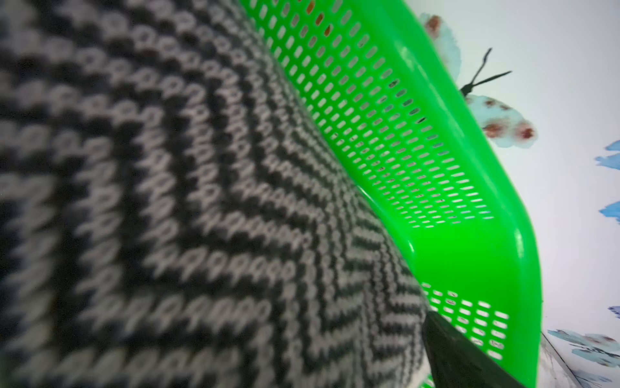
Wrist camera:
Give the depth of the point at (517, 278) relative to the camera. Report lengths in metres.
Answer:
I'd estimate 0.155 metres.
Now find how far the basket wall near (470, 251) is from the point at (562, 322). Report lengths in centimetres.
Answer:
Estimated: 40.4 centimetres.
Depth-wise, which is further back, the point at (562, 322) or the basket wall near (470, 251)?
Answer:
Probably the point at (562, 322).
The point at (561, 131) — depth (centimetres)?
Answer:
That's 16.6 centimetres.
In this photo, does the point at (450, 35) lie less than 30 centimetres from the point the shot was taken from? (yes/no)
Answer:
yes
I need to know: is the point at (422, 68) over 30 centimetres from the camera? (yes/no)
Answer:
no
